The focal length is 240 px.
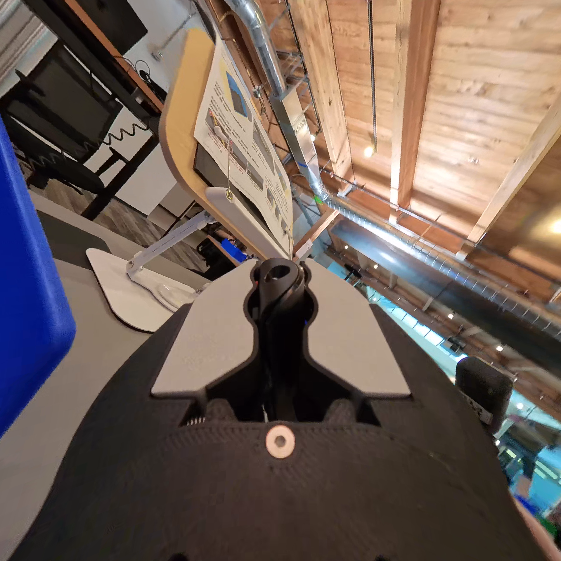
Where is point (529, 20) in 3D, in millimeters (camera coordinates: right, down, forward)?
(1794, -1872, 1693)

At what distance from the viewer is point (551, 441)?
15.387ft

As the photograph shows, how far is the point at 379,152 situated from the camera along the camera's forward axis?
3.784 meters

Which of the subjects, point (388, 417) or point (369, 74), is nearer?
point (388, 417)

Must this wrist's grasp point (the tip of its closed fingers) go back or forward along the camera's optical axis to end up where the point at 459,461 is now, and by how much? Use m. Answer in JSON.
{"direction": "back", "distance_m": 0.094}

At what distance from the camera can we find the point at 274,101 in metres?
3.249

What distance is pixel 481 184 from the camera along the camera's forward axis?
3001 millimetres

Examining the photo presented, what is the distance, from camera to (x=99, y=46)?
3.312 feet

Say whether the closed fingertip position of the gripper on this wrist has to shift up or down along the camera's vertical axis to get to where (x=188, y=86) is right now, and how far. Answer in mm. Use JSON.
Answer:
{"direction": "up", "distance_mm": 201}

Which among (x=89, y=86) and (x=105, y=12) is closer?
(x=105, y=12)

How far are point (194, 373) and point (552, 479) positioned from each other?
7516 mm

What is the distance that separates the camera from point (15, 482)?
4.19 inches

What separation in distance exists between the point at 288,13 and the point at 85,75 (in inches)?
111.32

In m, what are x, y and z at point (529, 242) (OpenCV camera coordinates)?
(3.316, -0.511, 3.133)

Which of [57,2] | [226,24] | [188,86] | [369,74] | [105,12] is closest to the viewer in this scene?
[188,86]

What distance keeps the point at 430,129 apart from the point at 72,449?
389.8 centimetres

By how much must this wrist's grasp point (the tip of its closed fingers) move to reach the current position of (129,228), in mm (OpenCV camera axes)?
(-2101, -709, 3139)

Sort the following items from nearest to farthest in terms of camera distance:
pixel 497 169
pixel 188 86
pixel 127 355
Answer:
1. pixel 127 355
2. pixel 188 86
3. pixel 497 169

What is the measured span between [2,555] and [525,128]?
11.678 ft

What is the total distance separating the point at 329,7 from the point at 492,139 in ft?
7.475

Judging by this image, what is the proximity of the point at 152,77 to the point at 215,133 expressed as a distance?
14.740ft

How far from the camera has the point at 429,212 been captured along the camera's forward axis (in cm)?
412.1

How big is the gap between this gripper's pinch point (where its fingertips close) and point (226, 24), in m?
4.624

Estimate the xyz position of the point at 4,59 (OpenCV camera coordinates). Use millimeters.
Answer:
(-2896, -2317, 2470)

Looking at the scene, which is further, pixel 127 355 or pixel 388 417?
pixel 127 355

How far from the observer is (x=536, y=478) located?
4322 mm

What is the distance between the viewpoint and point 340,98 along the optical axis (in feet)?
11.317
